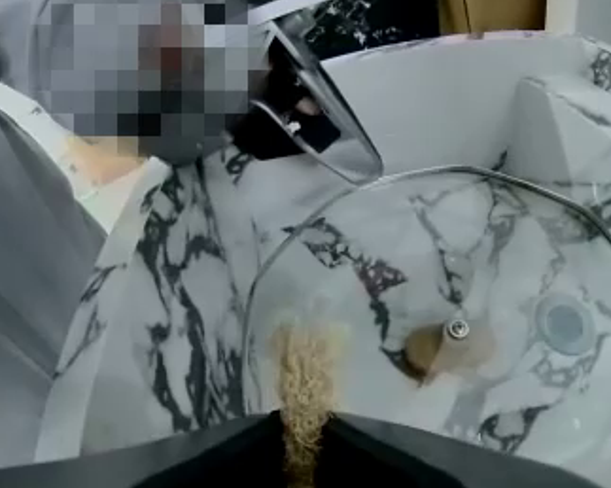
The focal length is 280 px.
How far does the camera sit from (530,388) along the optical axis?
0.558 feet

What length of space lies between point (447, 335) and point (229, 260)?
7.73 inches

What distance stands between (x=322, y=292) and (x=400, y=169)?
0.539 feet

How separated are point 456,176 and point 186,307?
0.332 metres

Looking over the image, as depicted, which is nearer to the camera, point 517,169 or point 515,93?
point 515,93

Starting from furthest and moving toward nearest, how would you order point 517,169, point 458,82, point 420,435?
point 517,169, point 458,82, point 420,435

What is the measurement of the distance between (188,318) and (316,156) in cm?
12.6

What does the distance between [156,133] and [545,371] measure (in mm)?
329

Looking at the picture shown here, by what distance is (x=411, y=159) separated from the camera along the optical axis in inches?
12.03

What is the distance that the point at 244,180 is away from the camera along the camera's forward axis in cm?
30.3

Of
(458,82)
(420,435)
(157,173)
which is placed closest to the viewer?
(420,435)

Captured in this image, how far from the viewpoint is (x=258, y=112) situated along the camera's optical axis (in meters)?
0.159

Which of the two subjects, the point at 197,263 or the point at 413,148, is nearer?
the point at 197,263

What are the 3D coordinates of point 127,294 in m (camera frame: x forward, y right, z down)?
(0.113, -0.079, 0.021)

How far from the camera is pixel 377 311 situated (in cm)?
25.1

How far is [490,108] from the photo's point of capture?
0.857 feet

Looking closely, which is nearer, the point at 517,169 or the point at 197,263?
the point at 197,263

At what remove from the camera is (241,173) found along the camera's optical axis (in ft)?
0.972

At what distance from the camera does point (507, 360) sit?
190mm

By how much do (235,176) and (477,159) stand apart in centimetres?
28.0

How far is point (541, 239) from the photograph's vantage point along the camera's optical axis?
253 mm

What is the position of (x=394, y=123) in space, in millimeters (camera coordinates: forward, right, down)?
(273, 89, -122)

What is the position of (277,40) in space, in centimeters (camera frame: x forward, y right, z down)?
(11.6, -1.2, -9.2)
